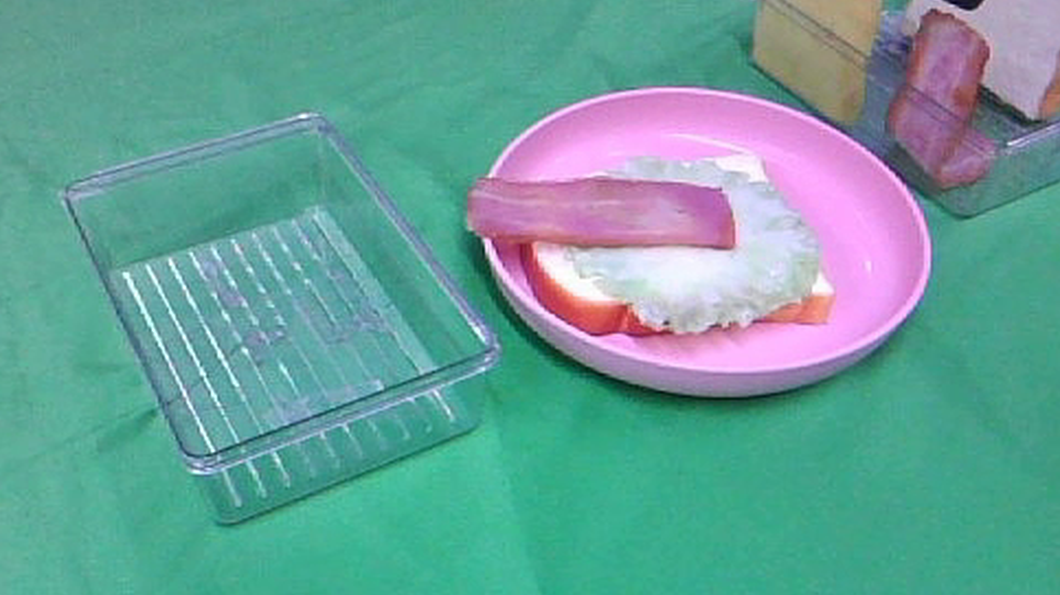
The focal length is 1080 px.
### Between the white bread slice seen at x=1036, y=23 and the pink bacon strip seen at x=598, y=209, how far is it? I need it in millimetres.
287 millimetres

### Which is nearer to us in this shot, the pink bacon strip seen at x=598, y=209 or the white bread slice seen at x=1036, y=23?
the pink bacon strip

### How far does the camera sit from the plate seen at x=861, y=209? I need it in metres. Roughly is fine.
0.54 metres

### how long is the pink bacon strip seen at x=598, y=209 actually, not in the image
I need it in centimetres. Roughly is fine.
12 centimetres

